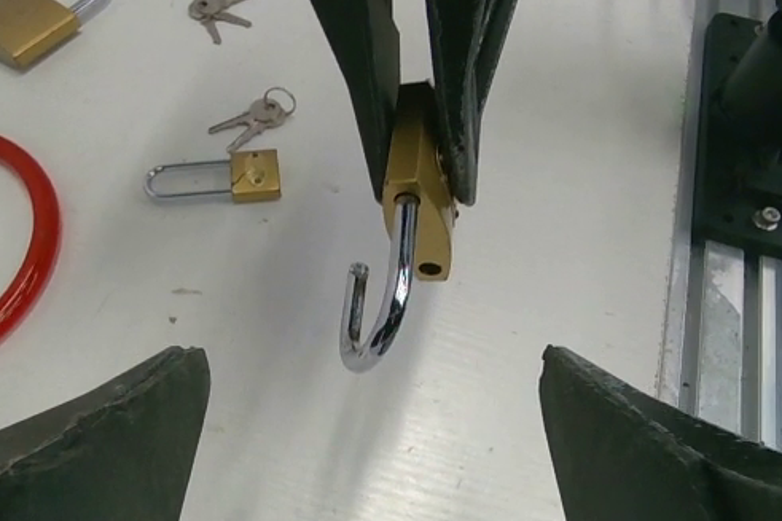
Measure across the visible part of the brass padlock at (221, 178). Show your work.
Real span ≈ 7.6 cm
Opposite edges: (144, 185), (279, 174)
Span in pixels = sqrt((279 - 144)^2 + (185 - 174)^2) = 135 px
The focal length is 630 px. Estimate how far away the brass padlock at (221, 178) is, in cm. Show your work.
Distance = focal length * real span / span in pixels = 630 * 7.6 / 135 = 35.5 cm
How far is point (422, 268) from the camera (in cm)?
19.7
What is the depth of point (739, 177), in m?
0.356
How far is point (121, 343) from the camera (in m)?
0.296
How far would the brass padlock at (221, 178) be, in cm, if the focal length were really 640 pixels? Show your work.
Distance = focal length * real span / span in pixels = 640 * 7.6 / 135 = 36.0 cm
